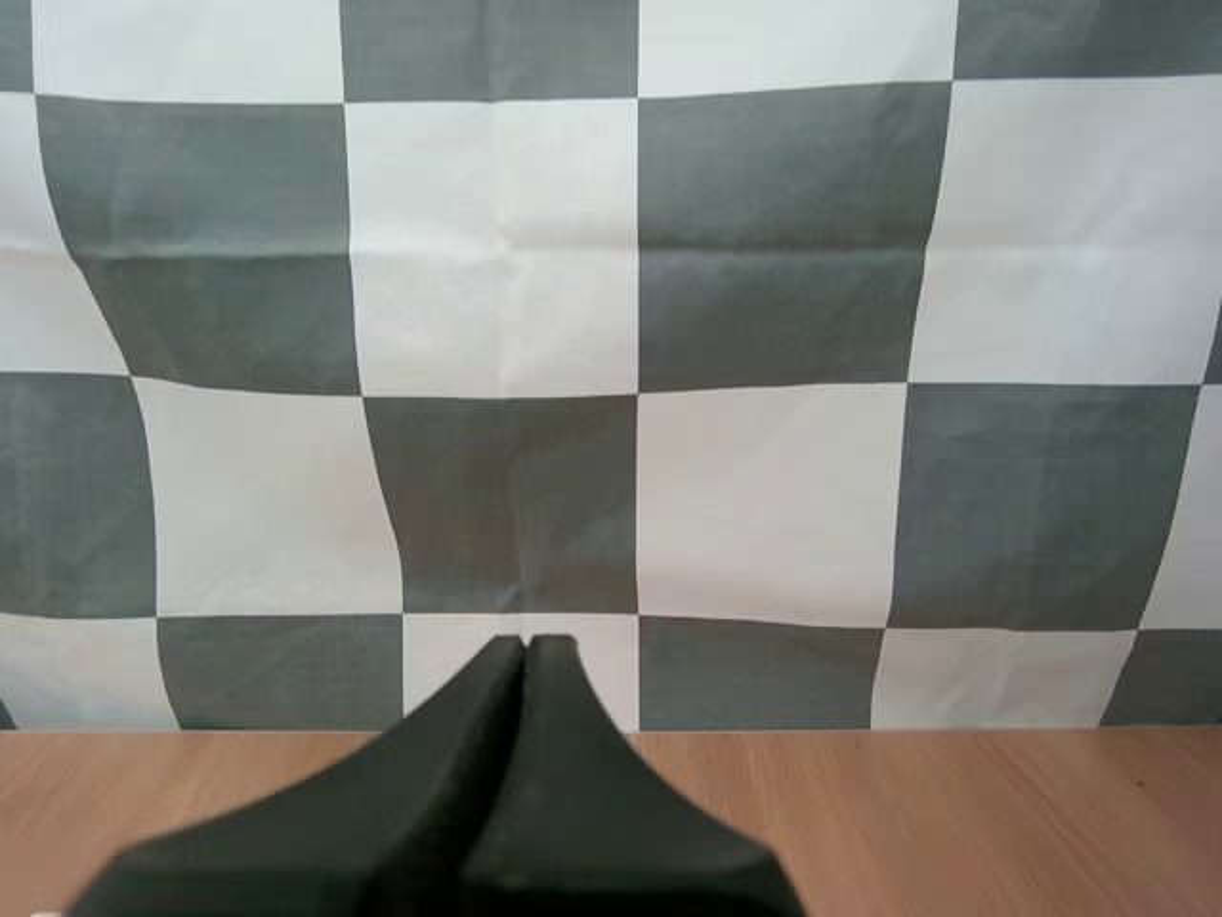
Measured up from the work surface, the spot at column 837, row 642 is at 6.6 cm.
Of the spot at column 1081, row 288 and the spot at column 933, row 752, the spot at column 933, row 752 is lower.
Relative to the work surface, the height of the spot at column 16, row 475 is 17.0 cm.
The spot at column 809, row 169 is 34.5 cm above the work surface.
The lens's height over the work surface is 31.7 cm.
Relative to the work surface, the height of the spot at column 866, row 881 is 0.0 cm.
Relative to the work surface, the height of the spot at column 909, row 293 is 28.3 cm.
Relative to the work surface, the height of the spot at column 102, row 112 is 37.1 cm.
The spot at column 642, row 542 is 13.2 cm above the work surface.
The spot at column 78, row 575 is 10.5 cm above the work surface.
